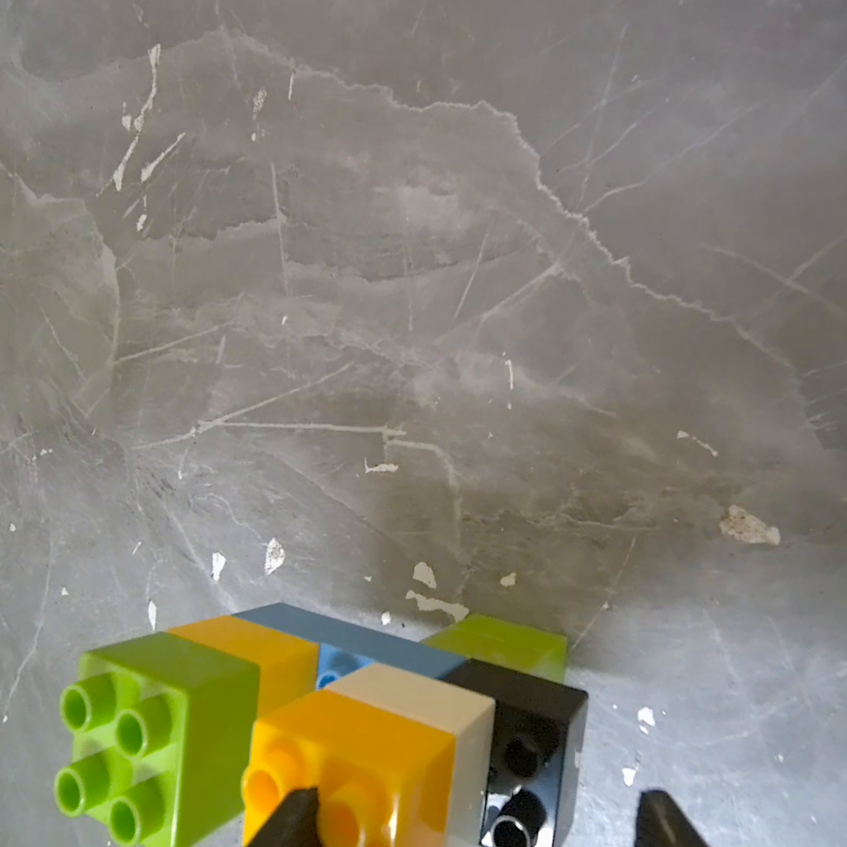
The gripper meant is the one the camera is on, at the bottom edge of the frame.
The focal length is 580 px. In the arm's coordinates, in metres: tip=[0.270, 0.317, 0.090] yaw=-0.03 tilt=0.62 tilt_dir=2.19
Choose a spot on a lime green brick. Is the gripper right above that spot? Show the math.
Lime green brick: pixel (505, 644)
Spot straight below the gripper: (521, 763)
Error right in the picture ≈ -0.018 m
Error up in the picture ≈ 0.011 m
Picture right, in the arm's axes = (cos(yaw), sin(yaw)) = (cos(-0.03), sin(-0.03)) = (1.000, -0.030)
Picture up, in the arm's axes = (-sin(yaw), cos(yaw)) = (0.030, 1.000)
Move = error right × picture right + error up × picture up = -0.018 × (1.000, -0.030) + 0.011 × (0.030, 1.000) = (-0.018, 0.012) m
Target = tip + move = (0.270, 0.317) + (-0.018, 0.012) = (0.252, 0.329) m
Length of the move = √((-0.018)² + 0.012²) = 0.022 m
Lined up (within 0.02 m)? 0.022 ≥ 0.02, so no
